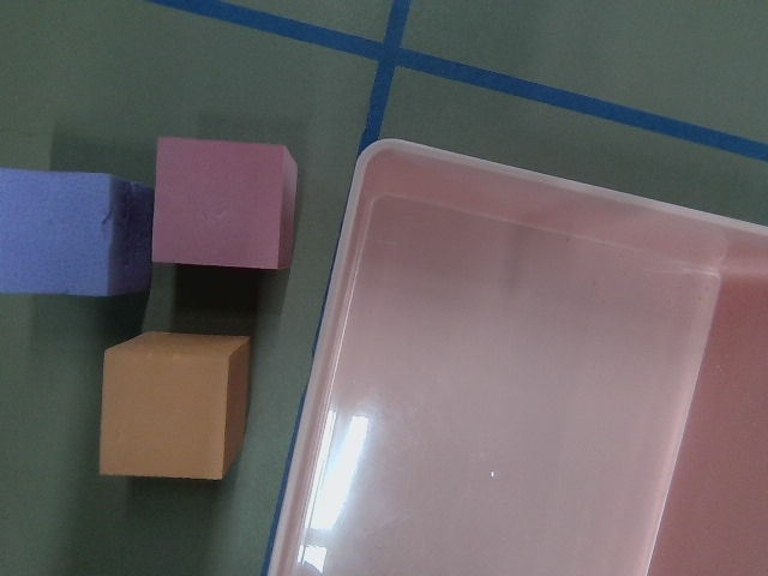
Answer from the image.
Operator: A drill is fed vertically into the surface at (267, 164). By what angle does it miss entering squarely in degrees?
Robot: about 4 degrees
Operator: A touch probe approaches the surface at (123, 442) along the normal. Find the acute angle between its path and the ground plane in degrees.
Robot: about 88 degrees
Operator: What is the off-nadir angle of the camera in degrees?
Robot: about 6 degrees
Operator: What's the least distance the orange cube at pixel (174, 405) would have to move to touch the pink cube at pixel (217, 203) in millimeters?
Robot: about 43 millimetres
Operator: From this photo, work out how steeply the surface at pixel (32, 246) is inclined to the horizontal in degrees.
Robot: about 1 degree
